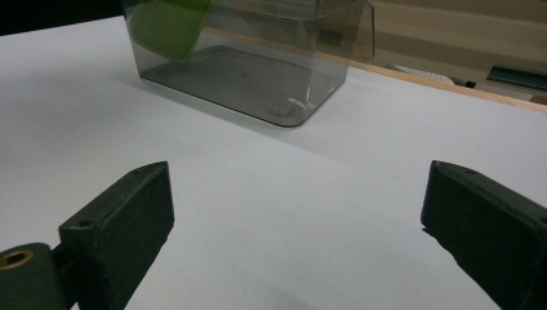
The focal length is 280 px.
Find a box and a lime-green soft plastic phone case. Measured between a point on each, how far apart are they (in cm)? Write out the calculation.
Box: pixel (252, 54), depth ≈ 24.0 cm
Lime-green soft plastic phone case: pixel (168, 21), depth ≈ 26.9 cm
Difference across the image ≈ 9.4 cm
Depth difference = 26.9 - 24.0 = 2.9 cm
Distance = sqrt(difference across the image^2 + depth difference^2) = sqrt(9.4^2 + 2.9^2) = 9.8 cm
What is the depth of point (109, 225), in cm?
6.2
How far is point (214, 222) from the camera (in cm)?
17.6
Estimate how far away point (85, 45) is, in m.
0.421
